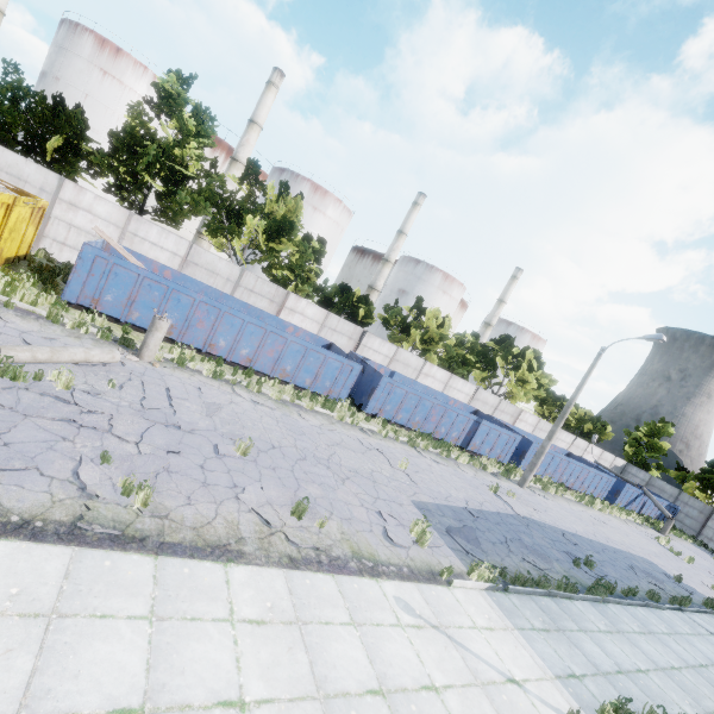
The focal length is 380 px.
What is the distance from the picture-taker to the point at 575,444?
3927 cm

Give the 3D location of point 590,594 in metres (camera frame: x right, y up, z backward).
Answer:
(6.98, -7.09, -11.27)

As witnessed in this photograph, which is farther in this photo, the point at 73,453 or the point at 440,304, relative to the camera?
the point at 440,304

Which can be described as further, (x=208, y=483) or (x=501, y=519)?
(x=501, y=519)

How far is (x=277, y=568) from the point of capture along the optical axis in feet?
20.5

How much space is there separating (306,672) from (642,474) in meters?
51.3

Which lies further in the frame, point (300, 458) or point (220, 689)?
point (300, 458)

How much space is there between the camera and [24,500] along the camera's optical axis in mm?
5139

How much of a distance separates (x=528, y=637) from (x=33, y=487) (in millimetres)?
9501

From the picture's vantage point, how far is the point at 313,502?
8.79m

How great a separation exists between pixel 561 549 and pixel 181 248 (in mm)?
22194

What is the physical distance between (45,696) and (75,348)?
26.4ft

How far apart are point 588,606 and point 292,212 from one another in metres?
24.0

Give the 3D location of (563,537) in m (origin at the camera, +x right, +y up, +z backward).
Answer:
(8.83, -7.72, -16.19)

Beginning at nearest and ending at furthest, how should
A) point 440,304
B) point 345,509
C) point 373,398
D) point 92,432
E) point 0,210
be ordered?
point 92,432 → point 345,509 → point 0,210 → point 373,398 → point 440,304

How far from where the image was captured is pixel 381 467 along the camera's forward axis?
1335 cm

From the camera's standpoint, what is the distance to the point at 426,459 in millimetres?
17171

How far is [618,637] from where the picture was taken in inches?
390

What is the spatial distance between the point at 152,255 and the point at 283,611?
1923 cm

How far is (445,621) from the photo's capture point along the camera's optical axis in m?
7.06

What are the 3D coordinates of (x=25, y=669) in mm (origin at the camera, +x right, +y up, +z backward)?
(-3066, -2892, -3468)

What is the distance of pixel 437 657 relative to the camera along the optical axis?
6105 mm

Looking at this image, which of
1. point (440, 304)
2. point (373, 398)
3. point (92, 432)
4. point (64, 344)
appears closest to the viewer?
point (92, 432)
